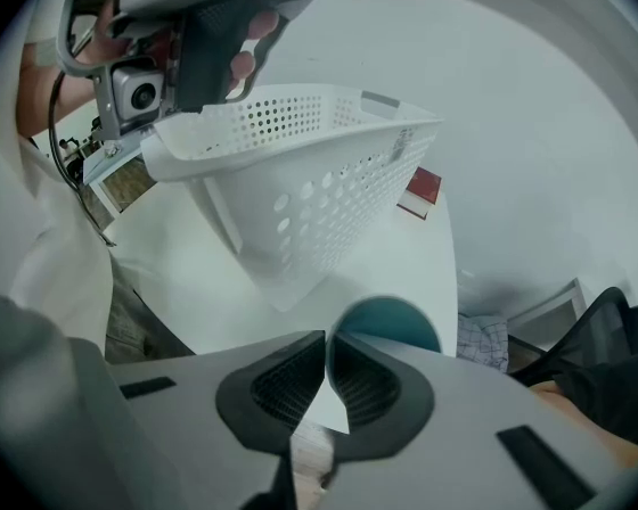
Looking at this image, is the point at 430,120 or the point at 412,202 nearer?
the point at 430,120

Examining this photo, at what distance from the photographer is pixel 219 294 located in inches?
9.15

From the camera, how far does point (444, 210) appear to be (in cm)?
38.1

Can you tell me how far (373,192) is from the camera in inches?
6.63

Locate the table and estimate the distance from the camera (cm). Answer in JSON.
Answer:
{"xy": [407, 258], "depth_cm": 28.9}

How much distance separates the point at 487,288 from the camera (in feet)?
2.116

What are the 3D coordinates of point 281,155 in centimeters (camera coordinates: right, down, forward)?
(-1.3, -3.5, 5.5)

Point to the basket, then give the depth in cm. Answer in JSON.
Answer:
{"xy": [299, 151], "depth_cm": 6.0}

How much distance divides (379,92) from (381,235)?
453mm

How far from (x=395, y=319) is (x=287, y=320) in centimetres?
14.7

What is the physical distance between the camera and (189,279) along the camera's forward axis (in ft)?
0.786

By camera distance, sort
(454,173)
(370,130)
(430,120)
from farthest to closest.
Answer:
(454,173) > (430,120) > (370,130)

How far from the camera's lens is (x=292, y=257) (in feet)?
0.418

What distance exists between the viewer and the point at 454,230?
56.5 cm

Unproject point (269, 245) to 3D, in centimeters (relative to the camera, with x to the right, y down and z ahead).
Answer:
(-2.7, -0.5, 9.4)

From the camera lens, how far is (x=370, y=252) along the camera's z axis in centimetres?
29.2

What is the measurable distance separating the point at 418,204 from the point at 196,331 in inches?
18.30

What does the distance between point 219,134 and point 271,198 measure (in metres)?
0.242

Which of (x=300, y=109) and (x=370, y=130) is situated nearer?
(x=370, y=130)
